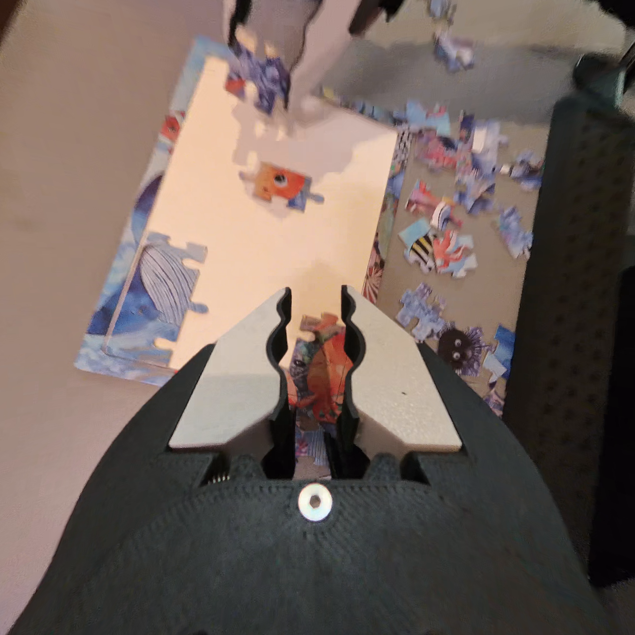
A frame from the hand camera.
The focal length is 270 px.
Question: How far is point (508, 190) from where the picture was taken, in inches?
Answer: 11.1 in

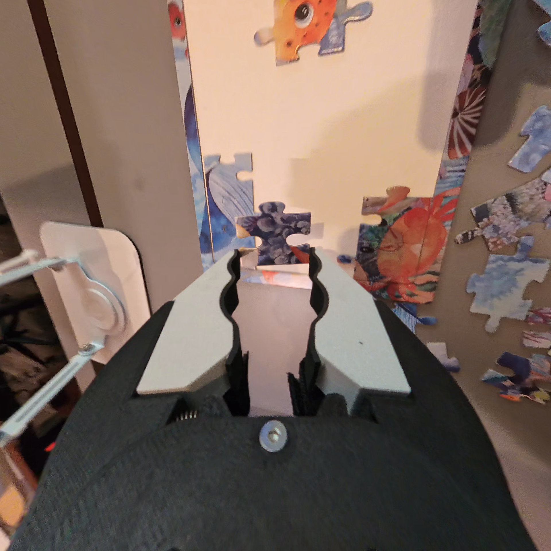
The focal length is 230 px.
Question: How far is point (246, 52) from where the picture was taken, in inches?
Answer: 6.6 in

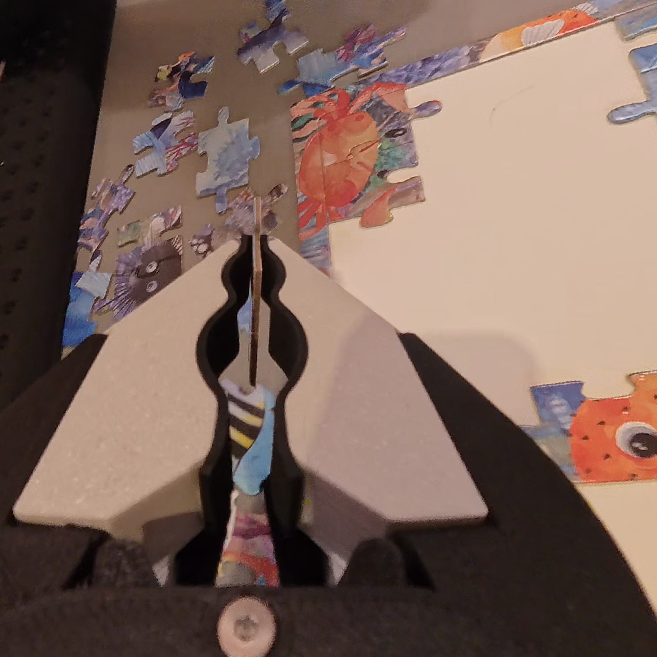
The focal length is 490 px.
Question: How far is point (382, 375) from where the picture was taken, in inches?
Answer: 3.5 in

